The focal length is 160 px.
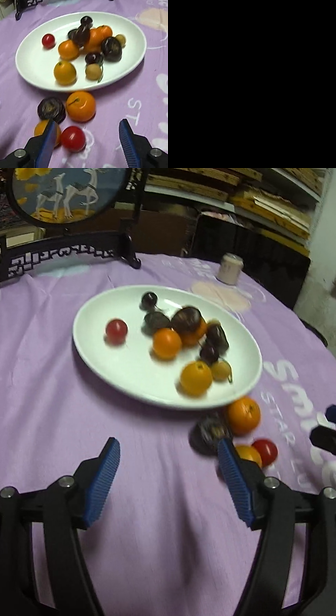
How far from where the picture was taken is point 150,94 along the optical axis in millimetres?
223

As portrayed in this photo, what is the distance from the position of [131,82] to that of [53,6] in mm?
475

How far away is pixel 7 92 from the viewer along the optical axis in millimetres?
267

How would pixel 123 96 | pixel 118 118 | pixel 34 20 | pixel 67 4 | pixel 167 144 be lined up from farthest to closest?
pixel 67 4, pixel 34 20, pixel 123 96, pixel 118 118, pixel 167 144

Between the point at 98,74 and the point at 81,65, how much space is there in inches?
2.06

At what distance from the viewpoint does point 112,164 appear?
0.540ft

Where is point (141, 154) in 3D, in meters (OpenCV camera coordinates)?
(0.032, 0.040, 0.077)

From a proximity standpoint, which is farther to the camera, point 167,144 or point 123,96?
point 123,96

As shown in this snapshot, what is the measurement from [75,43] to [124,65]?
3.80 inches

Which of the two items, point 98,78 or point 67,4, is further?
point 67,4

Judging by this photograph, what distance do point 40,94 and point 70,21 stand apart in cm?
21.5

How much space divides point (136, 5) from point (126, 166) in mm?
492

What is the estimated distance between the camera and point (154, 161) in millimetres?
69

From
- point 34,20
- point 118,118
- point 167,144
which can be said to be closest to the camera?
point 167,144

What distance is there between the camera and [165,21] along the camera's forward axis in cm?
36.9

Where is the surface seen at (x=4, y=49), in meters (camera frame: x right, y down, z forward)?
(-0.220, -0.094, 0.380)

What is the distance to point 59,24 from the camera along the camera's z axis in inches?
14.49

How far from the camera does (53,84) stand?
25.5 centimetres

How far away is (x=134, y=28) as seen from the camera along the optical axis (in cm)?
30.1

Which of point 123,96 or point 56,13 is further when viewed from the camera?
point 56,13

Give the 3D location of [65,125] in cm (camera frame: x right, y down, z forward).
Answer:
(-2.6, 5.7, 21.1)

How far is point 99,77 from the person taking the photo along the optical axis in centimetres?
24.4

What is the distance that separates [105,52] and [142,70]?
0.07m
